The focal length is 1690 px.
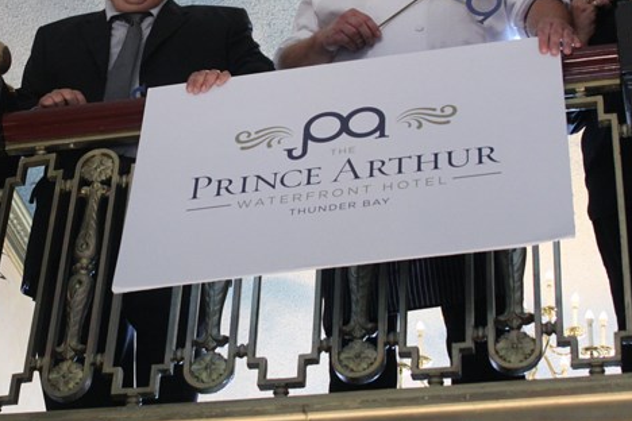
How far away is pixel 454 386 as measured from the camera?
11.7 feet

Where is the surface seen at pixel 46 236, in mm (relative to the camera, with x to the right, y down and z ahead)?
(-673, 66, 4183)

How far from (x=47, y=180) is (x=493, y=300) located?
1251 millimetres

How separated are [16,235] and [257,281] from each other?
5.13 m

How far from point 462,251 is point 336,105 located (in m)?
0.63

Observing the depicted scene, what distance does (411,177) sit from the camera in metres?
3.83

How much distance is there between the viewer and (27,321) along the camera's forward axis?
8909 mm

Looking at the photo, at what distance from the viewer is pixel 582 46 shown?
4.10 m

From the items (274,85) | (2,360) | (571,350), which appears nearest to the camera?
(571,350)

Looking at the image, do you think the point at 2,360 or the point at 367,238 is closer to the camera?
the point at 367,238

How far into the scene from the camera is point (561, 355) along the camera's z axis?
28.9ft

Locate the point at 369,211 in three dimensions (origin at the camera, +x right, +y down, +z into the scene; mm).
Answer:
(118, 2, 3774)

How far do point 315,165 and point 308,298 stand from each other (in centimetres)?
527

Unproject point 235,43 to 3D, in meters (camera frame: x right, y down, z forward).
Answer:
(-0.22, -0.46, 4.69)

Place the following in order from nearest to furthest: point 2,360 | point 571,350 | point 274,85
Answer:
point 571,350 → point 274,85 → point 2,360

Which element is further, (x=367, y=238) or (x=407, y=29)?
(x=407, y=29)

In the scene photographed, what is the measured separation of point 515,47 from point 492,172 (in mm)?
432

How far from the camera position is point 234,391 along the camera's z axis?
9475 mm

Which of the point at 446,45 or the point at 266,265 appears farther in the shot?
the point at 446,45

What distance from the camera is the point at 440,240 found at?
12.0ft

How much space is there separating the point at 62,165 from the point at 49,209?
0.53 feet

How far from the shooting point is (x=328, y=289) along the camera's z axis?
13.4 ft

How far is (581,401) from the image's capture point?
344 centimetres
